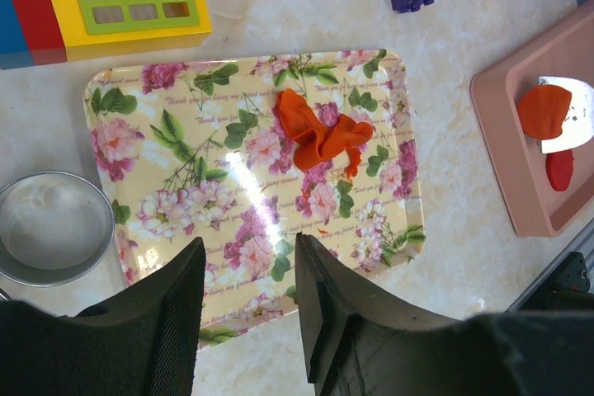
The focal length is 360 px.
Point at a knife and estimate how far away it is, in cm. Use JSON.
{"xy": [580, 124], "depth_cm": 42.7}
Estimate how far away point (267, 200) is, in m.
0.304
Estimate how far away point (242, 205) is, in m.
0.294
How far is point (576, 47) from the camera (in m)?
0.486
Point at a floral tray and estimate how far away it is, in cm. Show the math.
Pixel: (201, 177)
Edge pixels: (241, 59), (273, 319)
Size in the image = √((273 - 241)² + (319 - 59)²) = 262 px
Actual size ≈ 21.4 cm
Distance from the camera = focal length × actual size / size in the image = 360 × 21.4 / 262 = 29.4 cm
